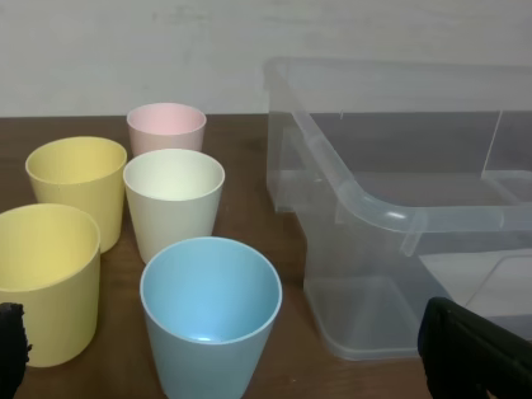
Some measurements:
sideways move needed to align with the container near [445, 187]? 25.9 cm right
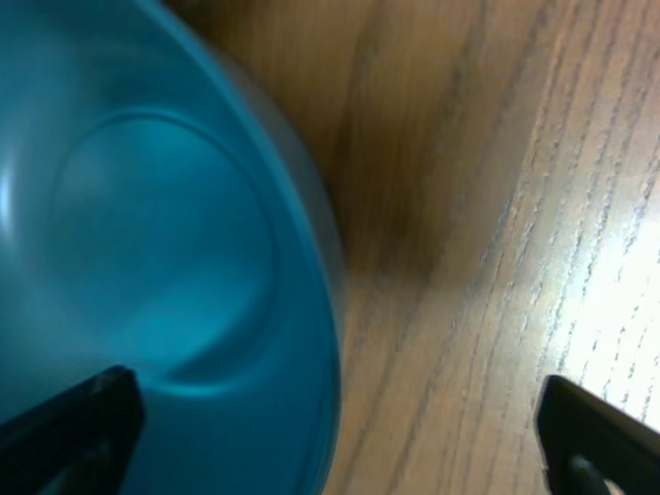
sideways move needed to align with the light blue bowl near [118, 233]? 7.2 cm left
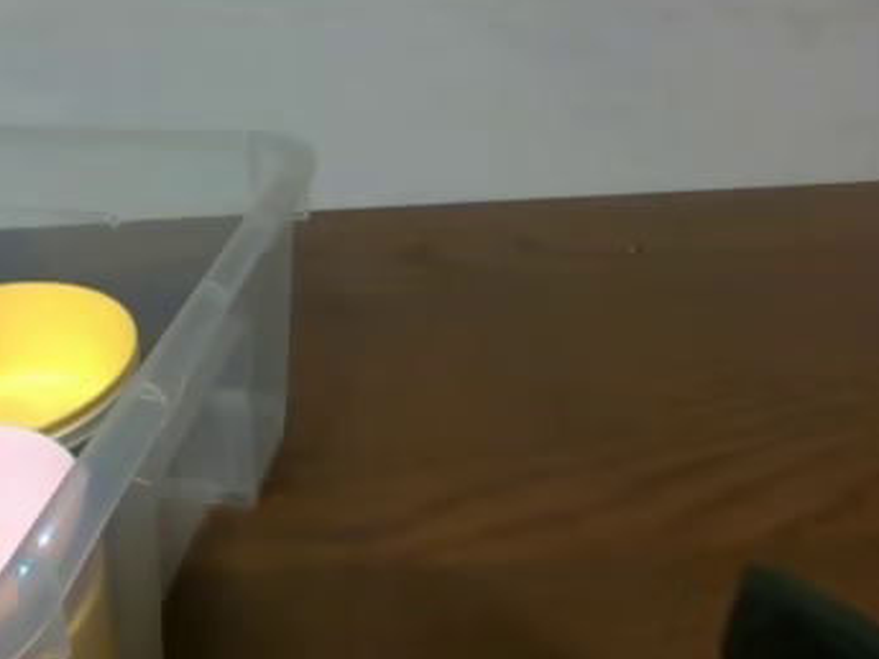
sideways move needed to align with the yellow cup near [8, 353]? 13.4 cm left
